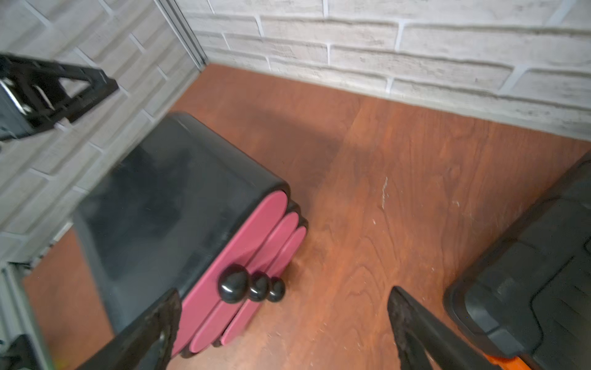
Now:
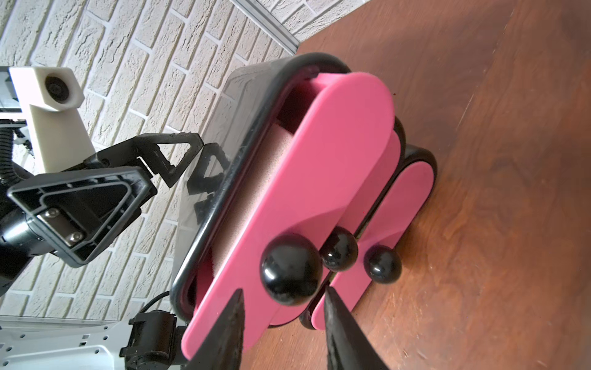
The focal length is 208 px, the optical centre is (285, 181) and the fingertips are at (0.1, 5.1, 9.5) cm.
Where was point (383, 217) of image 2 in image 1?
[280, 259]
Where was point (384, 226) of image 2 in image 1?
[279, 264]
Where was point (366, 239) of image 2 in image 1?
[270, 273]
